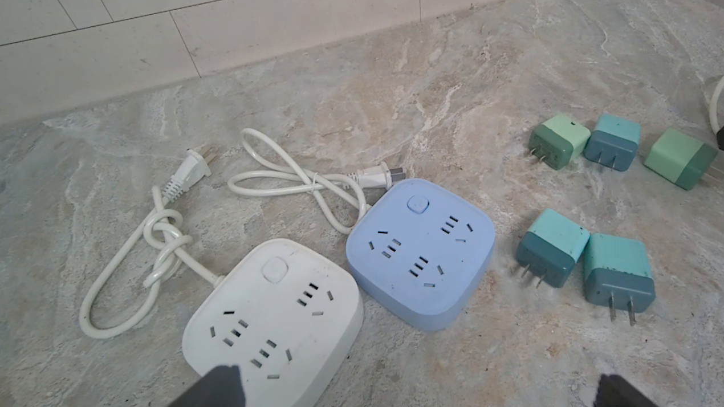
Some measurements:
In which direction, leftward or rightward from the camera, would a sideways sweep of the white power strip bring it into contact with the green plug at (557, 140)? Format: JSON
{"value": "rightward"}

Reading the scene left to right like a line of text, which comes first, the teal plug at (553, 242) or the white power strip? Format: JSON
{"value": "the white power strip"}

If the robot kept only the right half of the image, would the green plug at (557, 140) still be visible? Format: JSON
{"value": "yes"}

